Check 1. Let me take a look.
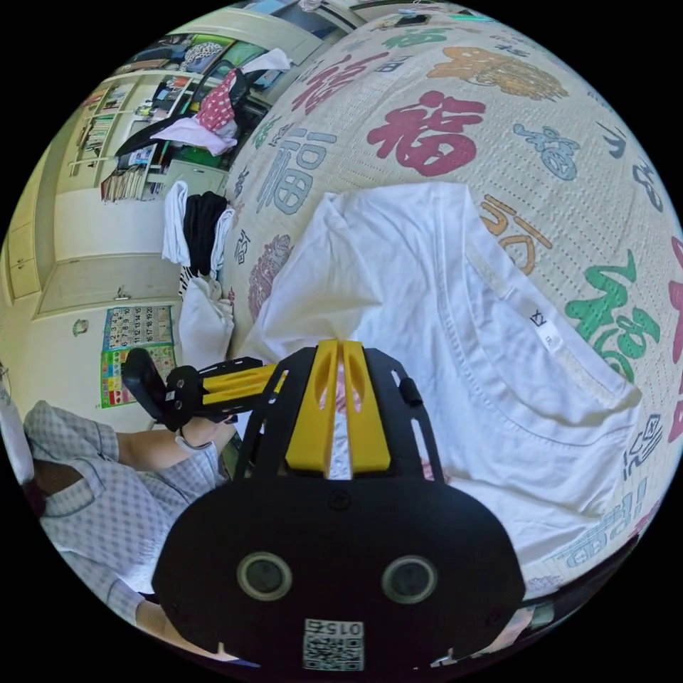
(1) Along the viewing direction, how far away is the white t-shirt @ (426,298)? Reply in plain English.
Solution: Depth: 12.2 cm.
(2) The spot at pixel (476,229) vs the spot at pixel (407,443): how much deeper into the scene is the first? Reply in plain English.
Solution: That's about 3.2 cm.
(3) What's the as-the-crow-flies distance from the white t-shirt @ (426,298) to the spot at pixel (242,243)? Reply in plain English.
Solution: Roughly 30.4 cm.
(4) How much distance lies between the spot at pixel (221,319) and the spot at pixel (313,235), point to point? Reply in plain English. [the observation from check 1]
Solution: Roughly 21.9 cm in a straight line.
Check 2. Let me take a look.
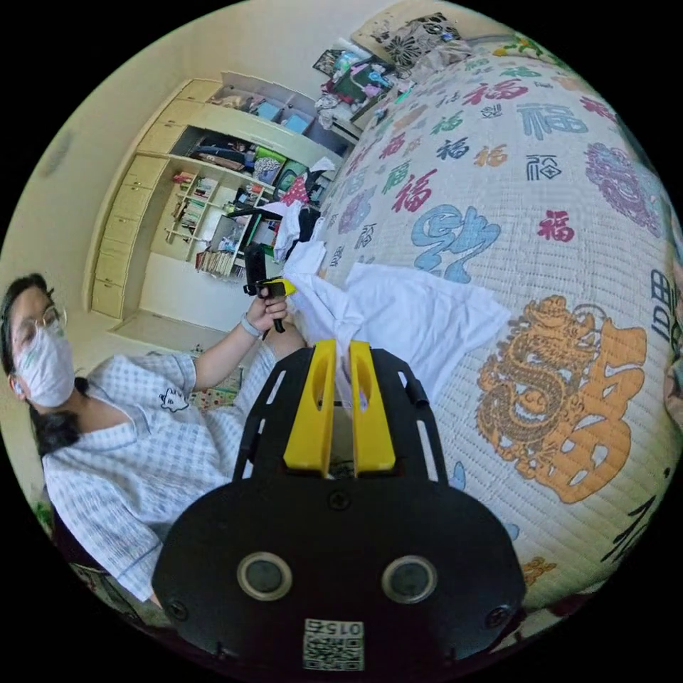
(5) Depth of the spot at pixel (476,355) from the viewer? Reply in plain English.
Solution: Close to 15.6 cm.
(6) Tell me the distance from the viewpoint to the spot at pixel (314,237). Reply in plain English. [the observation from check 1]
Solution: Its depth is about 17.4 cm.
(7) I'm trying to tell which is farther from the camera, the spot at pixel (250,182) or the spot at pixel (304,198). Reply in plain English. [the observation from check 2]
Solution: The spot at pixel (250,182) is further.
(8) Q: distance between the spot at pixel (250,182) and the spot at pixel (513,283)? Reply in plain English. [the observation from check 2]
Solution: Just about 239.5 cm.
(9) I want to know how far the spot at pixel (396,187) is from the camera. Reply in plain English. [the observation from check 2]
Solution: Around 31.0 cm.
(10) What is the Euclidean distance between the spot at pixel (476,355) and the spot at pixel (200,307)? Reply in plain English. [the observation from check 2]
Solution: About 282.0 cm, straight-line.
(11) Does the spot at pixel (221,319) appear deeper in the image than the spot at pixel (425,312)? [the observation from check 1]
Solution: yes
